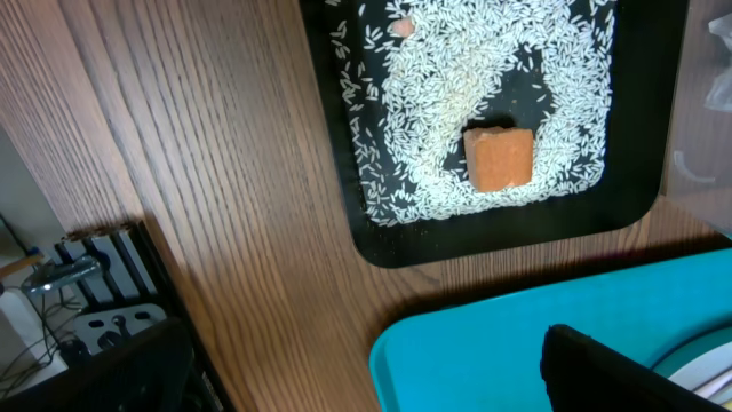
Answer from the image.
Along the camera's viewing axis, the point at (x=381, y=127) is 23.8 cm out.
From the viewpoint of this photo, the point at (x=313, y=331) is 31.0 cm away.
Between the point at (x=699, y=211) and the point at (x=100, y=76), the one that lies farther from the camera is the point at (x=699, y=211).
The depth at the point at (x=276, y=28) is 21.7 cm.
The point at (x=100, y=36) lies at a distance from the point at (x=100, y=76) of about 2.3 cm.
